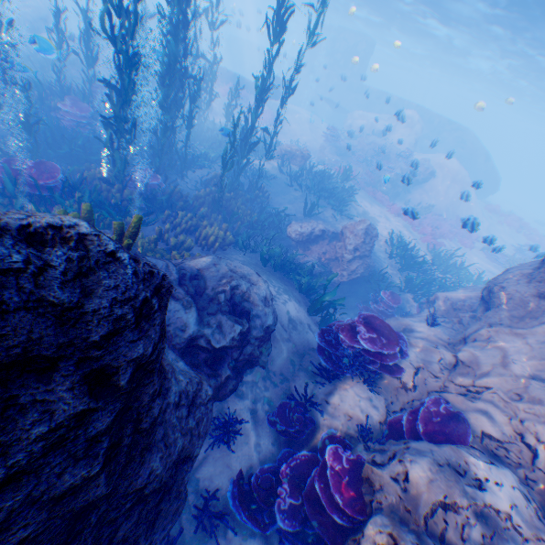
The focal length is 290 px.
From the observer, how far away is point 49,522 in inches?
70.7

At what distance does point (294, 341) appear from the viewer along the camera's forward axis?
7.00 metres

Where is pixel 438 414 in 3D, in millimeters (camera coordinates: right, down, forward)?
(2818, 2411, 5044)

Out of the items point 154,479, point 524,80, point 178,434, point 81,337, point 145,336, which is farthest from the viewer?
point 524,80

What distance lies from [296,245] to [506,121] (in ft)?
329

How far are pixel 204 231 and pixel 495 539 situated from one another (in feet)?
29.6

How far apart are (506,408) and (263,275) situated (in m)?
6.14

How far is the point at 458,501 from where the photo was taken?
3.85m

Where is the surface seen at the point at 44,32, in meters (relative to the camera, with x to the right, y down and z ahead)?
(-18.42, -19.39, 23.25)

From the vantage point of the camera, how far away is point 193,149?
15.1m

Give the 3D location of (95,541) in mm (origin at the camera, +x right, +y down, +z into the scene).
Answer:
(-1378, 2096, 2292)

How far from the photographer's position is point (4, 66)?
810 centimetres

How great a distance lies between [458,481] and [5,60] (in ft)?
43.2

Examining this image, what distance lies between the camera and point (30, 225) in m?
1.67

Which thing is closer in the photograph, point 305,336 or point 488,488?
point 488,488

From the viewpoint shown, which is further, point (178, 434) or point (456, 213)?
point (456, 213)

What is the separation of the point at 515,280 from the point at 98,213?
1120 centimetres

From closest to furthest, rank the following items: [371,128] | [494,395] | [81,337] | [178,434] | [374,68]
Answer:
1. [81,337]
2. [178,434]
3. [494,395]
4. [374,68]
5. [371,128]

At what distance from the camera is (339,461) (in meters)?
4.33

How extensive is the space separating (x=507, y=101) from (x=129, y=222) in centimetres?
2694

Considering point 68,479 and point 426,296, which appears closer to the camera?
point 68,479

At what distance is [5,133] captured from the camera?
10.5 m

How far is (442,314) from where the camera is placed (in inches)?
400
